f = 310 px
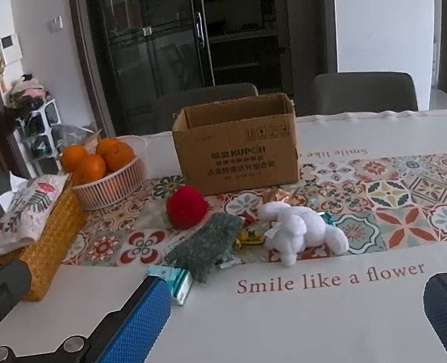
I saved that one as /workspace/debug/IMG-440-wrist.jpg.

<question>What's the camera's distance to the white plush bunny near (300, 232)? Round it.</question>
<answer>0.42 metres.</answer>
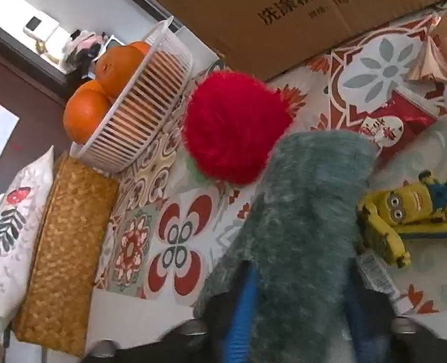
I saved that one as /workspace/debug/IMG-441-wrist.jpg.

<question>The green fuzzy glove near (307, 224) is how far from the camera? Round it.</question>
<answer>0.11 metres.</answer>
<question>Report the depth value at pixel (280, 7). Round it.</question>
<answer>0.20 metres.</answer>
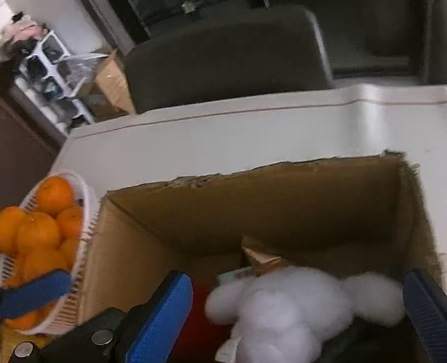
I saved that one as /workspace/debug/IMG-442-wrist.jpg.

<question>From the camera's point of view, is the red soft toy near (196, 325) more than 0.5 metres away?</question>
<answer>No.</answer>
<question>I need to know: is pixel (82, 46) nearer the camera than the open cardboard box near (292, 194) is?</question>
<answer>No.</answer>
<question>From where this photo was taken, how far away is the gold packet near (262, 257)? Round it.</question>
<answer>0.26 metres.</answer>
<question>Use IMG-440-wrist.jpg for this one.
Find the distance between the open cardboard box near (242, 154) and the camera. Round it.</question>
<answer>0.59 metres.</answer>
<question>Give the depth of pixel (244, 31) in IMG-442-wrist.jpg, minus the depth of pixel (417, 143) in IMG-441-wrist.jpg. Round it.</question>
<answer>0.28 metres.</answer>
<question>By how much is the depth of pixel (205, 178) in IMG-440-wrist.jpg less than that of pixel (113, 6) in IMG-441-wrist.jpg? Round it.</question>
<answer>0.93 metres.</answer>
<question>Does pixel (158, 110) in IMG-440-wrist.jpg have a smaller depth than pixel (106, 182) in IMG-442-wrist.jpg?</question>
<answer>No.</answer>
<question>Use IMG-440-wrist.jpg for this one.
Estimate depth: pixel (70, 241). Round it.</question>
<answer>0.60 metres.</answer>
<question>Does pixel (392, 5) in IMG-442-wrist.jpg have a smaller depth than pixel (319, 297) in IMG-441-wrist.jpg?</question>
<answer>No.</answer>
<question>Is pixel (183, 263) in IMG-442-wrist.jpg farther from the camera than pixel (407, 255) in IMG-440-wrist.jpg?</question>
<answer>No.</answer>
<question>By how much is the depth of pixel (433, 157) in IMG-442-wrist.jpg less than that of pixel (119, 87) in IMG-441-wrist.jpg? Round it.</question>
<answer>0.06 metres.</answer>
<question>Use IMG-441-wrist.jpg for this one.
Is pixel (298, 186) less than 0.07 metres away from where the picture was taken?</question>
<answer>No.</answer>
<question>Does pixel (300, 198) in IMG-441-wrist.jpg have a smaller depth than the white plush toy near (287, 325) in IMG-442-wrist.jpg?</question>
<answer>Yes.</answer>
